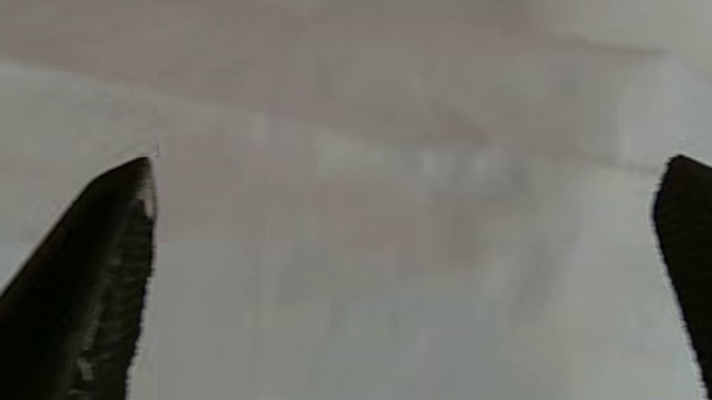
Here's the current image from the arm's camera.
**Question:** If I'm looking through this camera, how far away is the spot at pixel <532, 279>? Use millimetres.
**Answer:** about 152 mm

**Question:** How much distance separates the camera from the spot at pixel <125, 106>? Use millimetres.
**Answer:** about 165 mm

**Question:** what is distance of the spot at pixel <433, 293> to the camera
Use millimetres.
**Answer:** about 158 mm

